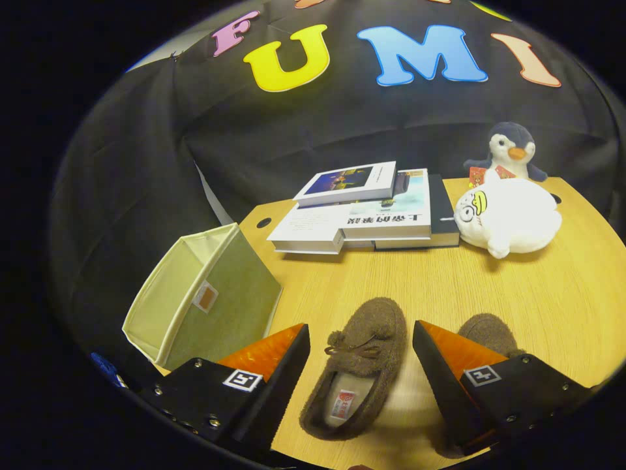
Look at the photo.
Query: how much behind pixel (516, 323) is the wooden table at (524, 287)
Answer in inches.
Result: 1.1
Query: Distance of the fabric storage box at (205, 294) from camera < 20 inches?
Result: Yes.
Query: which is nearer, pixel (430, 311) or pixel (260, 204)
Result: pixel (430, 311)
